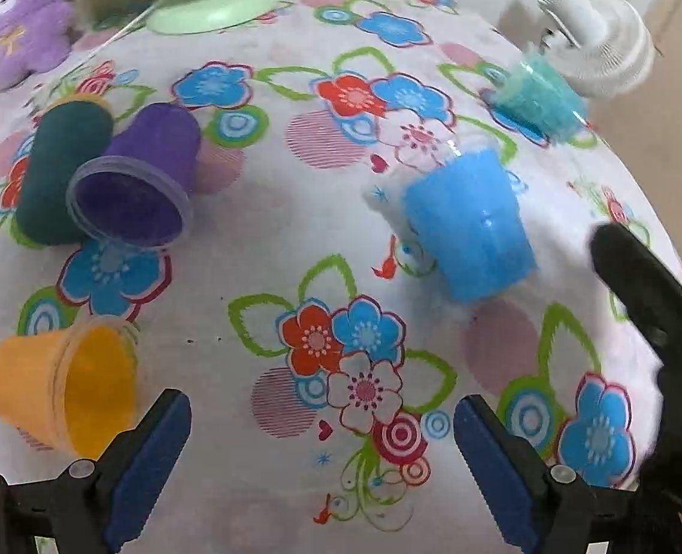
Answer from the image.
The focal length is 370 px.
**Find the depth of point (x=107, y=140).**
Estimated at 21.3 cm.

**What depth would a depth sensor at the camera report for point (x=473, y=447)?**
9.6 cm.

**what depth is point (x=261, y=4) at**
34.6 cm or so.

